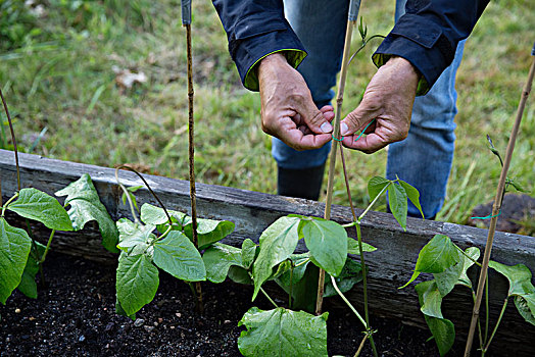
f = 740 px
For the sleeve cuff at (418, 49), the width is 0.13 metres.
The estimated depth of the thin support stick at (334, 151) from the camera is 1.27 metres.
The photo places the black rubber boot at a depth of 2.10 metres.
